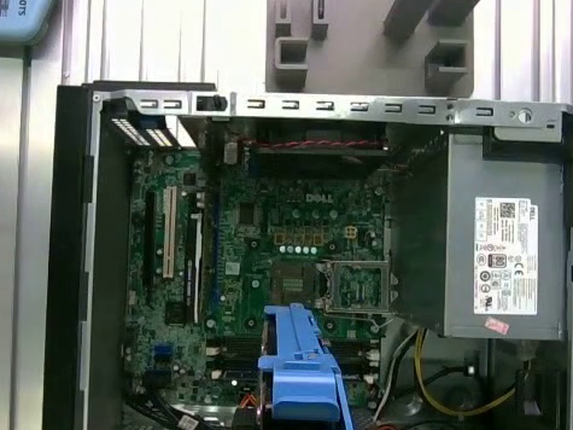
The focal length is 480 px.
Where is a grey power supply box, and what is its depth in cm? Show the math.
Position in the image: (486, 243)
Opposite edges: (477, 338), (483, 138)
Span in pixels = sqrt((483 - 477)**2 + (338 - 138)**2) = 200 px
True span ~ 13.2 cm
Distance from the camera = focal length * true span / span in pixels = 480 * 13.2 / 200 = 31.7 cm
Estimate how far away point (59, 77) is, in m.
0.49
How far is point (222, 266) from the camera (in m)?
0.46
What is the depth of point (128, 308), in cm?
45.6
